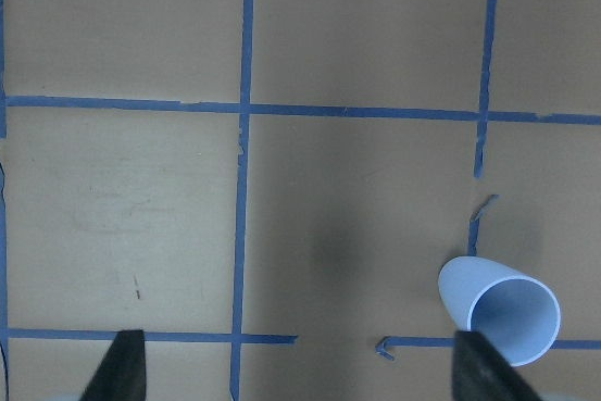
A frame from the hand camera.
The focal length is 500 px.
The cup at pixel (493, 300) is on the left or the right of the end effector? Right.
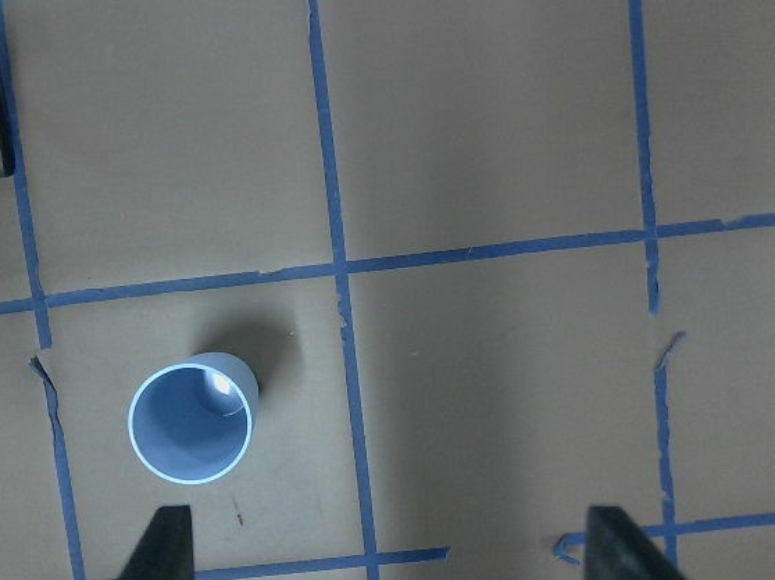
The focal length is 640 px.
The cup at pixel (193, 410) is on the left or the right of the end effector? Left.
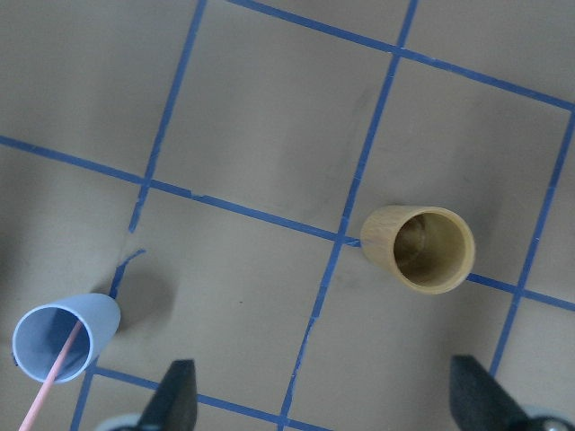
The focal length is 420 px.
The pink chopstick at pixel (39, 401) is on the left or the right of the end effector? Left.
